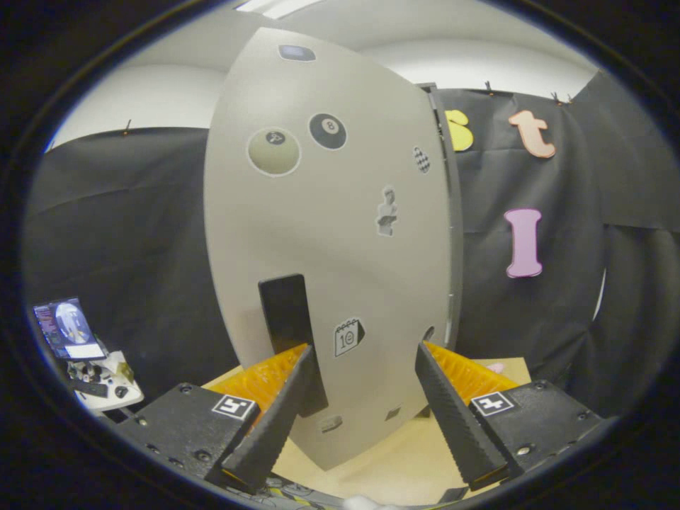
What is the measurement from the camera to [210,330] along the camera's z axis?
1.024 m

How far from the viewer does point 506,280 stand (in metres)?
0.693

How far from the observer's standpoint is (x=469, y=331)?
78.3cm

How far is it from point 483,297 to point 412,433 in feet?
1.992

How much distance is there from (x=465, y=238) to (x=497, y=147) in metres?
0.434

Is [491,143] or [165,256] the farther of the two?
[165,256]

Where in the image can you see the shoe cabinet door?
(321, 234)

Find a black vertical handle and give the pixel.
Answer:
(290, 333)

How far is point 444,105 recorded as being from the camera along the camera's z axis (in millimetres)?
683

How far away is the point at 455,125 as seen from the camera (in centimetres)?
68.5

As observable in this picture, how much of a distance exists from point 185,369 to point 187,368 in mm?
12

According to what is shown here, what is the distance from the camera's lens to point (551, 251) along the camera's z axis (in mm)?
584

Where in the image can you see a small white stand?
(129,394)

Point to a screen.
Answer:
[66,326]

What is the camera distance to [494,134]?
0.616 m

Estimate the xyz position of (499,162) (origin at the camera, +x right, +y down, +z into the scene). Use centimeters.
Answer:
(57.0, -39.9, 63.4)

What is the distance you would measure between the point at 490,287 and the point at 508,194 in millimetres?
406

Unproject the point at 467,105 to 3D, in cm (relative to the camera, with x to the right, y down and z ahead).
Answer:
(49.2, -70.6, 63.3)

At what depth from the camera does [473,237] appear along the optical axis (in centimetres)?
73.8

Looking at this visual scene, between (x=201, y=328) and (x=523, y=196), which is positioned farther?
(x=201, y=328)
